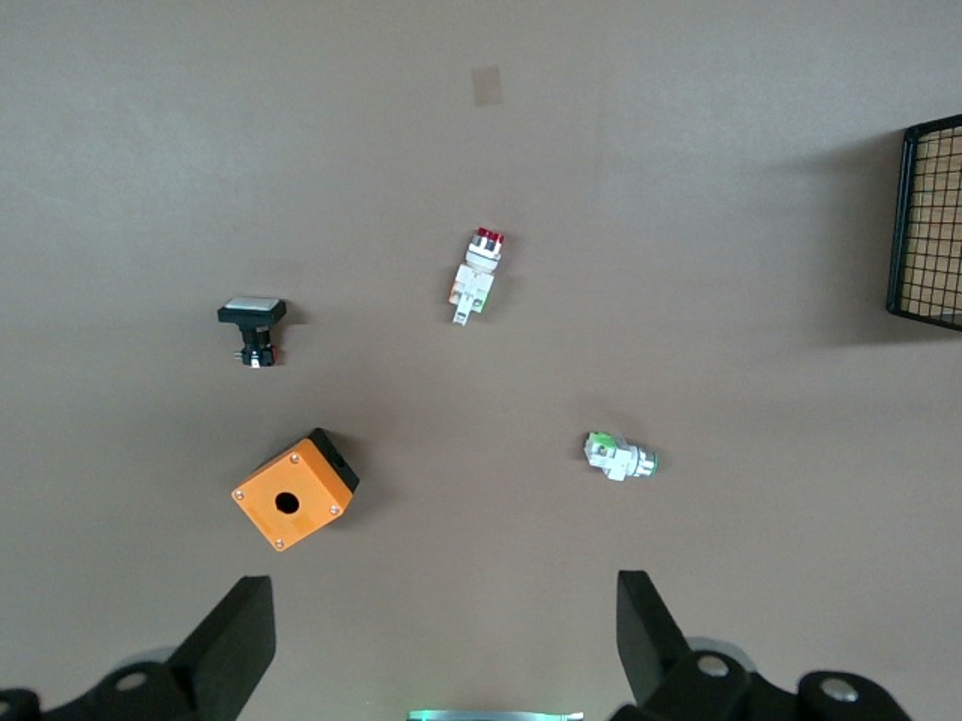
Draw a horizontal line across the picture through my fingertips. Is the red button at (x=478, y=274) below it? No.
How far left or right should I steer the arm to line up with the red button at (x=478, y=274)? 0.4 cm to the right.
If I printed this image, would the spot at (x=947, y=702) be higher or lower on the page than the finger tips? Lower.
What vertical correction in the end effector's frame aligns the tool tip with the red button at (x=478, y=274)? 11.1 cm up.
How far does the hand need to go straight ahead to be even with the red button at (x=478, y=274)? About 33.6 cm.
